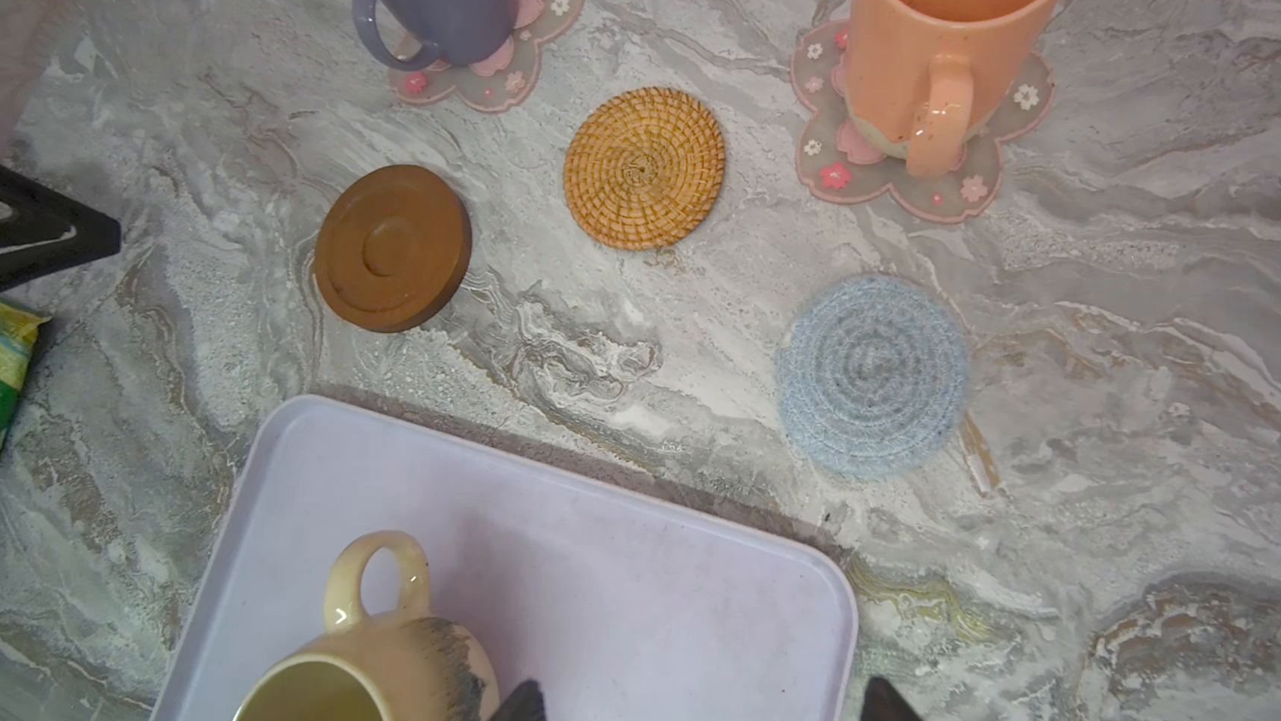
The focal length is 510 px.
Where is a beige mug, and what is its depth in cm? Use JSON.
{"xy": [417, 692], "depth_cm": 21.7}
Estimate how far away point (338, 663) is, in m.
0.21
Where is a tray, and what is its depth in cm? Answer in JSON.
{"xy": [677, 623], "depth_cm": 27.9}
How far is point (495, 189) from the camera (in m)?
0.35
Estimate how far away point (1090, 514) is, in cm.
26.1
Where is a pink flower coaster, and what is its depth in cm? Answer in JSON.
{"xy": [842, 165], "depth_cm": 31.2}
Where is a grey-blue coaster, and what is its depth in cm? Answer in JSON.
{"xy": [872, 366], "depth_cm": 28.5}
